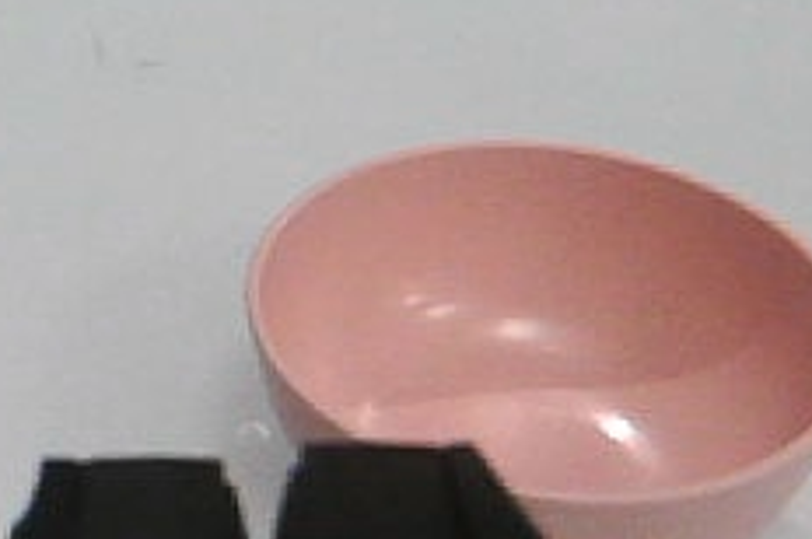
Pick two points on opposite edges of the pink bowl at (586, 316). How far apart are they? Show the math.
True span ~ 13.4 cm
Edge pixels: (295, 203), (806, 471)
Apparent span = sqrt((806 - 295)**2 + (471 - 203)**2) = 577 px
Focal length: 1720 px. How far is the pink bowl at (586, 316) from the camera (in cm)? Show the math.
Distance = focal length * true span / apparent span = 1720 * 13.4 / 577 = 39.9 cm
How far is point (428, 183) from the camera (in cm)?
43.9
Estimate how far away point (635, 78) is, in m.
0.601
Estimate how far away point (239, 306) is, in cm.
48.2
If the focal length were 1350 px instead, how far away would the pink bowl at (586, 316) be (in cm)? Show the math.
Distance = focal length * true span / apparent span = 1350 * 13.4 / 577 = 31.4 cm
